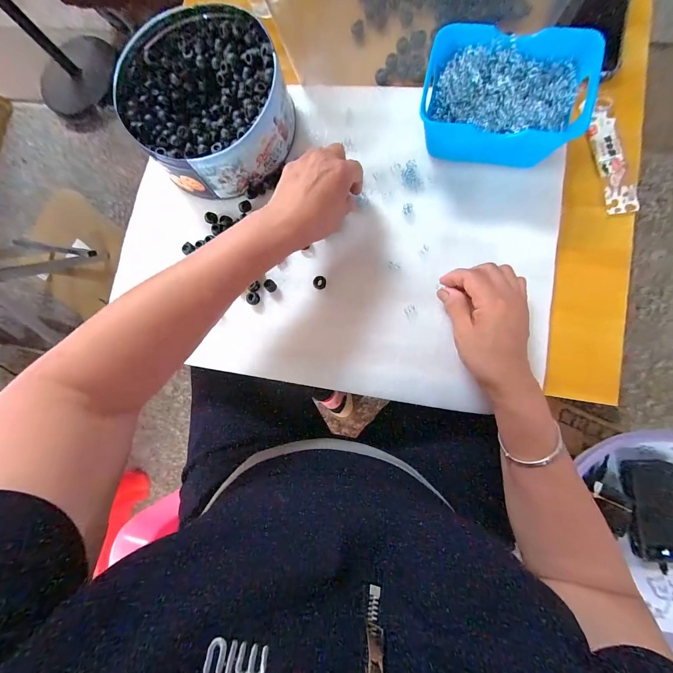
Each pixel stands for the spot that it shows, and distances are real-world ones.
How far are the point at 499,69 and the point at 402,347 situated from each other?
0.29m

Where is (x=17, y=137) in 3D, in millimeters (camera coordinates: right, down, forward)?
(-1226, -763, 1175)

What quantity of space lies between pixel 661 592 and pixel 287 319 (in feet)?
2.42

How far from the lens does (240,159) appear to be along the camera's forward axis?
350 millimetres

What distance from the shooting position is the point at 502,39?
29.6 cm

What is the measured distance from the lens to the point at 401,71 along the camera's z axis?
38.0 cm

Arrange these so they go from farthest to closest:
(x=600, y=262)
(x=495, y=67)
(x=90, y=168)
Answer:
1. (x=90, y=168)
2. (x=600, y=262)
3. (x=495, y=67)

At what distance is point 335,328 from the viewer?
1.211 ft

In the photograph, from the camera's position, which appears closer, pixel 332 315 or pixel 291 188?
pixel 291 188

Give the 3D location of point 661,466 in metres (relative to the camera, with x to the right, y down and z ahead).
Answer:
(0.545, 0.218, 0.513)

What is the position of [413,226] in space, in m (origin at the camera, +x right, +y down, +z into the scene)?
(0.089, -0.128, 0.355)

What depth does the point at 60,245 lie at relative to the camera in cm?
111.0

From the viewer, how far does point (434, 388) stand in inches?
13.16

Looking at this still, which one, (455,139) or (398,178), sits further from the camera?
(398,178)

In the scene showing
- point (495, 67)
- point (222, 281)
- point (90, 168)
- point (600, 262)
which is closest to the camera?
point (222, 281)

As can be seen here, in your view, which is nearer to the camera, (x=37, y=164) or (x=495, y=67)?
(x=495, y=67)

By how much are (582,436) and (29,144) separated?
6.542ft

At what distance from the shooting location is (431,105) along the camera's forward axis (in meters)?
0.33

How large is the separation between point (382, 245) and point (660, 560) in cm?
68.8

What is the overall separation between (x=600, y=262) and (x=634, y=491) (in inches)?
17.58

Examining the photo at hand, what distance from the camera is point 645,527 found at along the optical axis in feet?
1.69

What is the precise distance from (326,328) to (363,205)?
15.4 cm

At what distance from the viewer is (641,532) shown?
511mm
